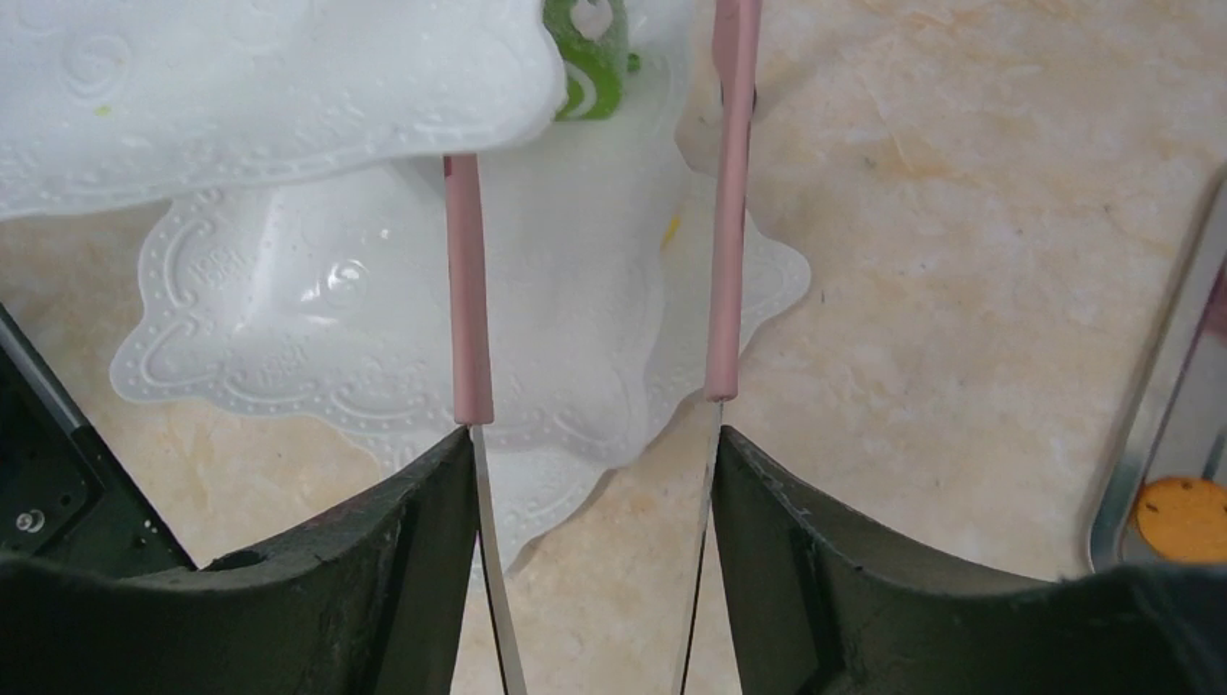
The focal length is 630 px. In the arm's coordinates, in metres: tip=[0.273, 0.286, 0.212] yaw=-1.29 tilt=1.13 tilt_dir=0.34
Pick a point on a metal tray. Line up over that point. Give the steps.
Metal tray: pixel (1174, 433)
Going straight down, the gripper lands at: (623, 460)
Error right in the picture ≈ 0.263 m
Error up in the picture ≈ 0.021 m
Picture right, in the arm's axes = (cos(yaw), sin(yaw)) = (cos(-1.29), sin(-1.29)) = (0.277, -0.961)
Picture up, in the arm's axes = (-sin(yaw), cos(yaw)) = (0.961, 0.277)
Move = error right × picture right + error up × picture up = 0.263 × (0.277, -0.961) + 0.021 × (0.961, 0.277) = (0.093, -0.247) m
Target = tip + move = (0.273, 0.286) + (0.093, -0.247) = (0.366, 0.039) m
Length of the move = √(0.093² + (-0.247)²) = 0.264 m
Lined up before moving (within 0.02 m)? 0.264 ≥ 0.02, so no
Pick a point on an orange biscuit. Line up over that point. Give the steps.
Orange biscuit: pixel (1182, 503)
Going straight down, the gripper lands at: (623, 460)
Error right in the picture ≈ 0.256 m
Error up in the picture ≈ -0.012 m
Picture right, in the arm's axes = (cos(yaw), sin(yaw)) = (cos(-1.29), sin(-1.29)) = (0.277, -0.961)
Picture up, in the arm's axes = (-sin(yaw), cos(yaw)) = (0.961, 0.277)
Move = error right × picture right + error up × picture up = 0.256 × (0.277, -0.961) + (-0.012) × (0.961, 0.277) = (0.059, -0.249) m
Target = tip + move = (0.273, 0.286) + (0.059, -0.249) = (0.332, 0.037) m
Length of the move = √(0.059² + (-0.249)²) = 0.256 m
Lined up before moving (within 0.02 m)? 0.256 ≥ 0.02, so no
